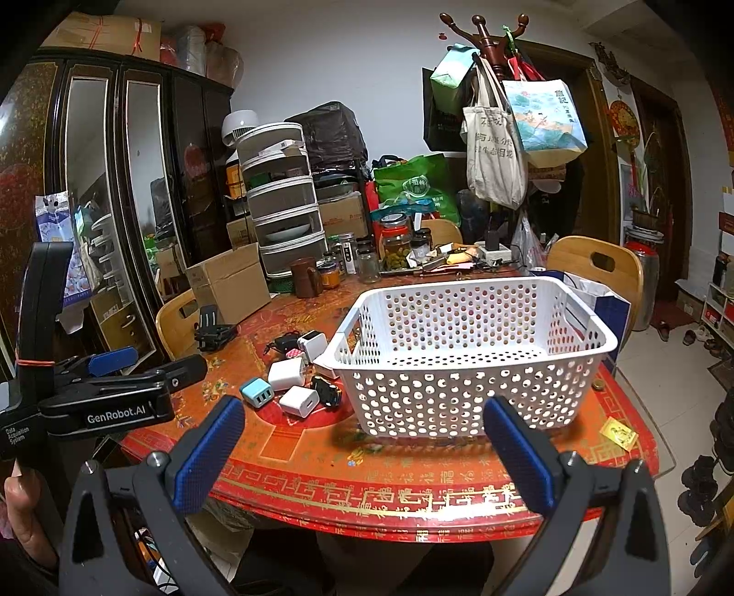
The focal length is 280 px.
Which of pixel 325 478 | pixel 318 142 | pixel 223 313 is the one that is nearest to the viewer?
pixel 325 478

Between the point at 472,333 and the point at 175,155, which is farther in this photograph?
the point at 175,155

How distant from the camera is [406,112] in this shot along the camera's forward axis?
138.6 cm

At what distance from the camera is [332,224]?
1314 millimetres

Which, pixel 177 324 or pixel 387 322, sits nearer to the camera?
pixel 387 322

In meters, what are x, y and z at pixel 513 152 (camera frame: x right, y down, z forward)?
(0.533, -0.580, 0.790)

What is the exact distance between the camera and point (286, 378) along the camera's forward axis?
0.432 metres

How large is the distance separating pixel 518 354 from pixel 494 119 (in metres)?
0.887

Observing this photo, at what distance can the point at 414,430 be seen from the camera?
312 mm

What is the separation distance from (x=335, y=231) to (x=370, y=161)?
593 millimetres

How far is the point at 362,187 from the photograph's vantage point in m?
1.326

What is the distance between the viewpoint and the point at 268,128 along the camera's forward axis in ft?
2.483

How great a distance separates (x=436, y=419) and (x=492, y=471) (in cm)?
9.2

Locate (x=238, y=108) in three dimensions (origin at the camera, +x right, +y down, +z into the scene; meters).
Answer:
(-0.890, -1.446, 1.445)

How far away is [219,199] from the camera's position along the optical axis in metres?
1.478

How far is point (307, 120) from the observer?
3.762 ft

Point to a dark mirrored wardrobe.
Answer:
(115, 193)

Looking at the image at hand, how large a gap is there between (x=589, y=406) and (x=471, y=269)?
0.601 m
